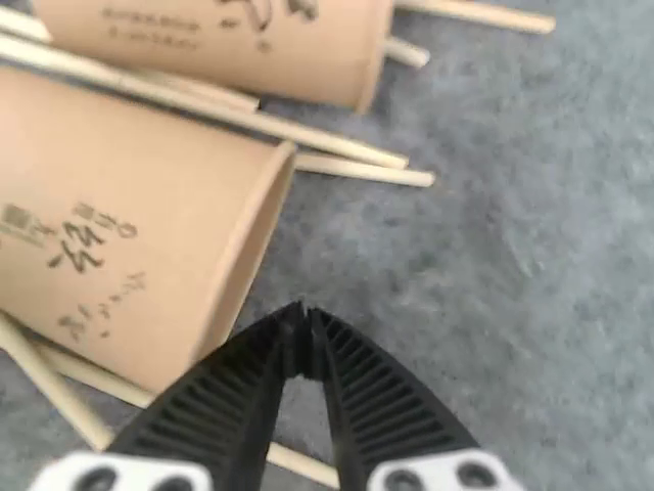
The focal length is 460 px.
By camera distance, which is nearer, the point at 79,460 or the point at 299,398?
the point at 79,460

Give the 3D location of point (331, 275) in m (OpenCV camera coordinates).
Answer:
(0.003, 0.012, 0.168)

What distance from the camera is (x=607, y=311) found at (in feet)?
0.619

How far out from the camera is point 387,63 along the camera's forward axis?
0.589 feet

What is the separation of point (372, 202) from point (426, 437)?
0.336 feet

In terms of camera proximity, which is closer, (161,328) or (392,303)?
(161,328)

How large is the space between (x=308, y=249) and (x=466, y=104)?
0.086 meters

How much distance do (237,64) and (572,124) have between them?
14.5 centimetres

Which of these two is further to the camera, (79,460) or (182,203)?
(182,203)

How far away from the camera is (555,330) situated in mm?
183

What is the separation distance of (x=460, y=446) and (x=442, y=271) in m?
0.100

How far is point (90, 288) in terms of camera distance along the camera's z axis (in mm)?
98

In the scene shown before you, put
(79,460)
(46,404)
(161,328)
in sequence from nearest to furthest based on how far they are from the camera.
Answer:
1. (79,460)
2. (161,328)
3. (46,404)

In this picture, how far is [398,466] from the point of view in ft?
0.243

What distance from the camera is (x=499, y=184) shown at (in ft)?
0.604

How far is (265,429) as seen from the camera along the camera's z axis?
10.1cm

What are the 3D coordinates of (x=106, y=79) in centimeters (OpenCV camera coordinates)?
(-6.9, -5.2, 15.0)

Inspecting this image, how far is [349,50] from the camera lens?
11.3 centimetres

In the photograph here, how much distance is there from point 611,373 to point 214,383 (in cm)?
16.7

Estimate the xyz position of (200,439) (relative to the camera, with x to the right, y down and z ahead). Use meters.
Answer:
(-0.022, 0.035, 0.083)

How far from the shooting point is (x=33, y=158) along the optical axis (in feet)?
0.323

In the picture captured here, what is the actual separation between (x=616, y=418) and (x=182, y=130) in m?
0.195

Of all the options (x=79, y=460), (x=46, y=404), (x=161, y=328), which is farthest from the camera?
(x=46, y=404)
